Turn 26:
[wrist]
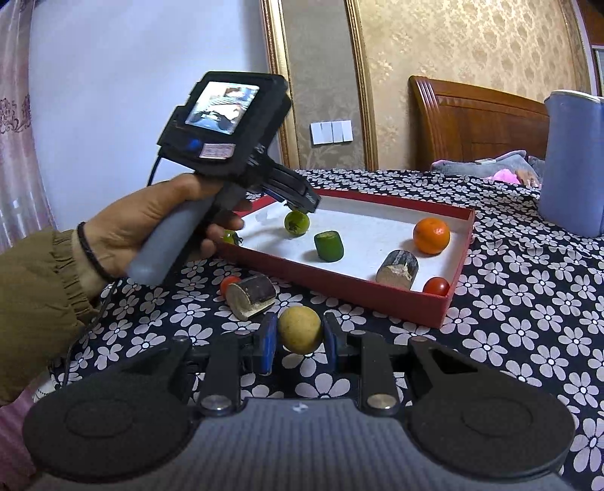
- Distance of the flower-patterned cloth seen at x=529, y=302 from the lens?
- 0.195 m.
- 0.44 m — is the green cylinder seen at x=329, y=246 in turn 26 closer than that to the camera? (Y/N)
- Y.
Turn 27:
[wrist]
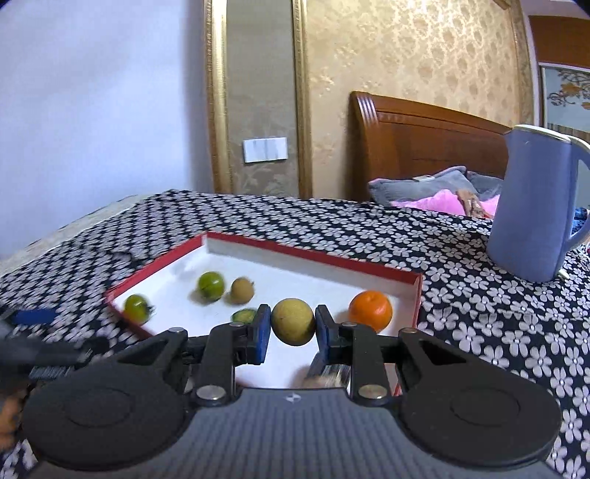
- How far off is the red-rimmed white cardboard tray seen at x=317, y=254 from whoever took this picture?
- 0.336 m.
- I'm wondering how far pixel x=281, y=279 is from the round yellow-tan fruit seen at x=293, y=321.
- 0.223 m.
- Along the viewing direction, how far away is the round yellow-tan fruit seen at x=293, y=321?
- 0.125 m.
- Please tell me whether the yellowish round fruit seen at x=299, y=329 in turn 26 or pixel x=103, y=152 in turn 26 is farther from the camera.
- Pixel x=103, y=152 in turn 26.
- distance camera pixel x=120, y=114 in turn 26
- 0.898 m.
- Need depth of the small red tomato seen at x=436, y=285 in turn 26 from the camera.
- 0.213 m.
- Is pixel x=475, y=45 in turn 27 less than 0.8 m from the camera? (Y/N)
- N.
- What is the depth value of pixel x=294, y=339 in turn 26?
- 0.126 m.
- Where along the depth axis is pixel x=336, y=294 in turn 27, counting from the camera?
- 0.312 m.
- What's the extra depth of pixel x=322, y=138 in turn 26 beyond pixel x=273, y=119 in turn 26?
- 0.887 m.
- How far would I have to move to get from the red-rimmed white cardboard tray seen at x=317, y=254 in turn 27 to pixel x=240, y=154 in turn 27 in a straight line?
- 0.802 m.
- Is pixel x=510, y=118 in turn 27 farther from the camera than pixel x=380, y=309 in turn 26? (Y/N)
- Y.
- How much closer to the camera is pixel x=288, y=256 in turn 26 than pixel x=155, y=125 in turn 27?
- 0.569 m.
